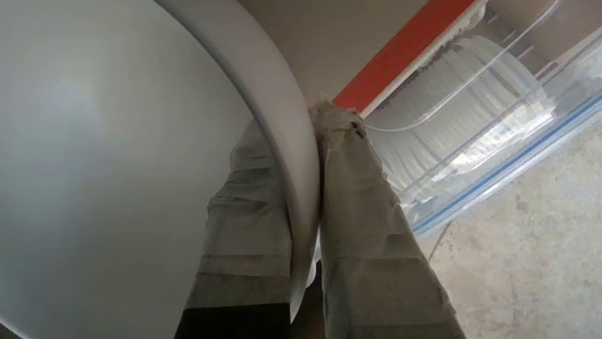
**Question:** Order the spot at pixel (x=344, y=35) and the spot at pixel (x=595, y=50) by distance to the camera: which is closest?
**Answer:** spot at pixel (x=344, y=35)

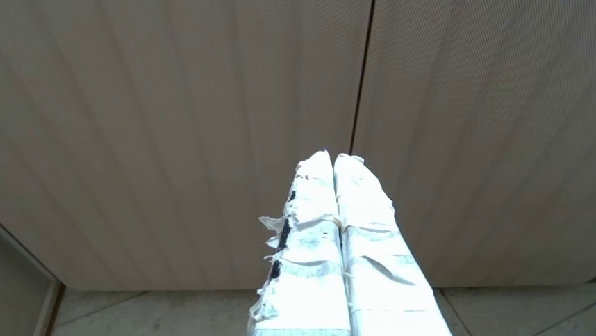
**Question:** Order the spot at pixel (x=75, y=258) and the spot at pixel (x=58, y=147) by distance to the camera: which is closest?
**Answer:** spot at pixel (x=58, y=147)

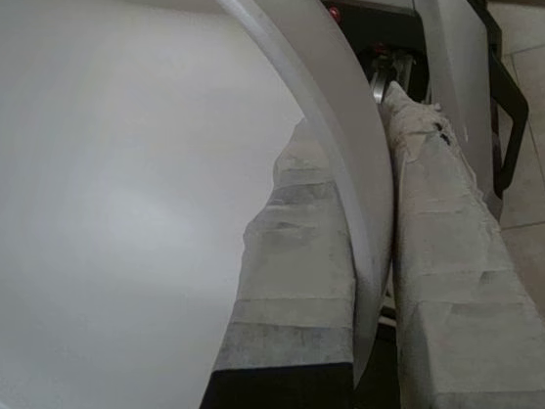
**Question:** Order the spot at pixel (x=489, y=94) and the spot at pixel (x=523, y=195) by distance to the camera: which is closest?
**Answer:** spot at pixel (x=489, y=94)

